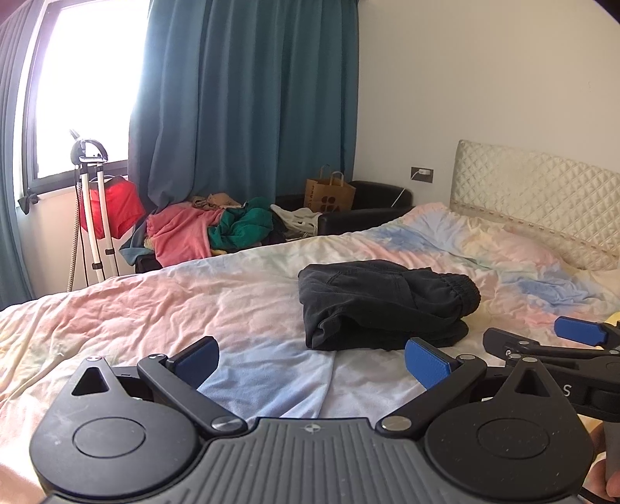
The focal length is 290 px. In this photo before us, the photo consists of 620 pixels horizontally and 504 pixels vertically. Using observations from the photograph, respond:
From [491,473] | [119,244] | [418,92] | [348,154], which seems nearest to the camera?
[491,473]

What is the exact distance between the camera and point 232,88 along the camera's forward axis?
4.754 feet

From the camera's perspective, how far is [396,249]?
1.002 m

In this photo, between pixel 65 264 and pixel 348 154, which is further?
pixel 348 154

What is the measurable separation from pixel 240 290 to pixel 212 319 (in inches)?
5.08

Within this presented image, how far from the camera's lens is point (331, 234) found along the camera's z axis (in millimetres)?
1412

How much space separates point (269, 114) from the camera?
5.295 feet

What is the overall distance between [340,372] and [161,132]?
1.560 meters

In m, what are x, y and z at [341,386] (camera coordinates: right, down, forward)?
(0.044, 0.174, 0.420)

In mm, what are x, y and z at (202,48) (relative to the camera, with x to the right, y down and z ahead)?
(-654, -1336, 1256)

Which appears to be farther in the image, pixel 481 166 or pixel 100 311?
pixel 481 166

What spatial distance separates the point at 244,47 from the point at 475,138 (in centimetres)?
151.7

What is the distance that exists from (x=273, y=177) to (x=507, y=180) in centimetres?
139.8

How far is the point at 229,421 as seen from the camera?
2.52 inches

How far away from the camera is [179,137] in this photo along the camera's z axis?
4.582 feet

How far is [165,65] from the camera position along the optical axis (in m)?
1.178

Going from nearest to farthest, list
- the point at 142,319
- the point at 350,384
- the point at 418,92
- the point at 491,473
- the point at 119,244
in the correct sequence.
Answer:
the point at 491,473, the point at 350,384, the point at 142,319, the point at 119,244, the point at 418,92

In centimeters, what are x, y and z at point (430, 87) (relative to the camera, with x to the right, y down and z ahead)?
(80.1, -125.9, 156.2)

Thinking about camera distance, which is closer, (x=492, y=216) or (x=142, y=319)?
(x=142, y=319)

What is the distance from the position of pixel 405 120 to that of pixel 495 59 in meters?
0.832

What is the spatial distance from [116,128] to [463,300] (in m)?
1.912

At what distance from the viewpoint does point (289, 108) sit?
171.5cm

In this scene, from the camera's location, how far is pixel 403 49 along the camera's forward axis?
1629 mm
